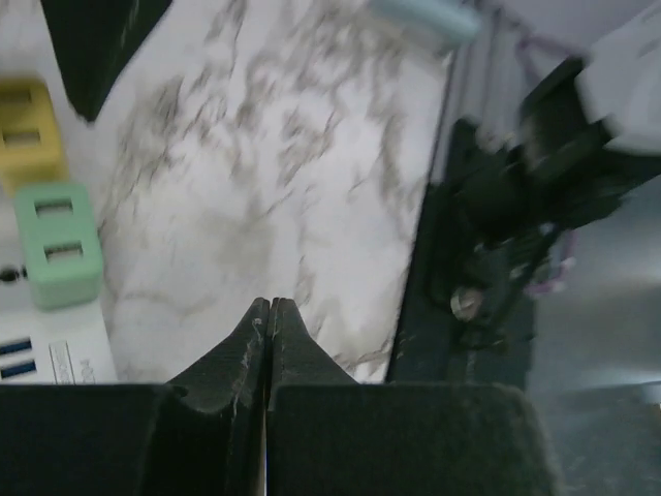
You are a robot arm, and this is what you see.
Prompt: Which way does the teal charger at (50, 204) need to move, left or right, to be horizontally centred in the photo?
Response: Right.

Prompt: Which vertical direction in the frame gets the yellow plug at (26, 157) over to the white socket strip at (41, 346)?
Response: Down.

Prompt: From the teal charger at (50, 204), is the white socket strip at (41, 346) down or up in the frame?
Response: Down.

